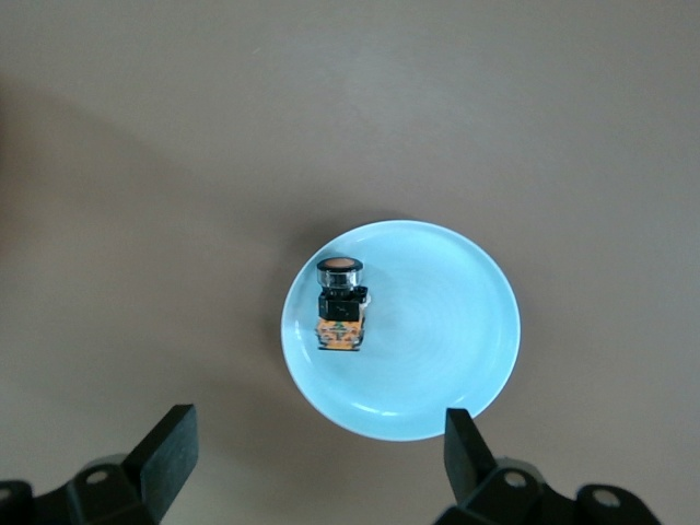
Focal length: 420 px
> How far does the arm still need to advance before the fingertips are even with the plate at (x=438, y=350), in inches?
Around 7.1in.
> The switch at (x=340, y=305): still ahead of the fingertips after they advance 10in in the direction they face?
No.
> Please give the horizontal and the vertical move that line up the jaws with the switch at (x=340, y=305). I need it in inches.
Right by 0.1in, then up by 0.5in.
> how much do we shift the wrist sideways to center the fingers on the plate at (x=438, y=350)
I need it in inches.
Right by 3.2in.
